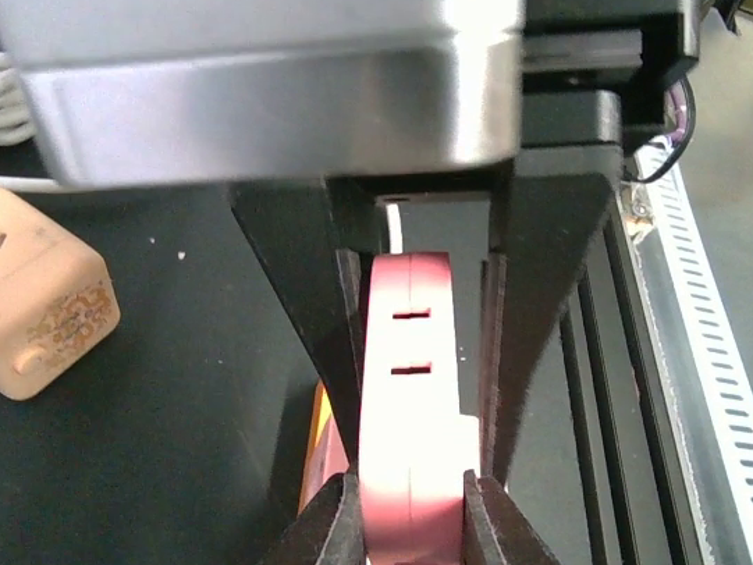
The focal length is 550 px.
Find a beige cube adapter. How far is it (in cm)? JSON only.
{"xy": [27, 315], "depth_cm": 20.0}
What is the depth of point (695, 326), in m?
0.37
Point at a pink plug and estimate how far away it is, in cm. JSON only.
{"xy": [409, 425], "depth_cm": 8.8}
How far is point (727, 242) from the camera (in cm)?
43.4
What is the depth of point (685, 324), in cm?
36.9
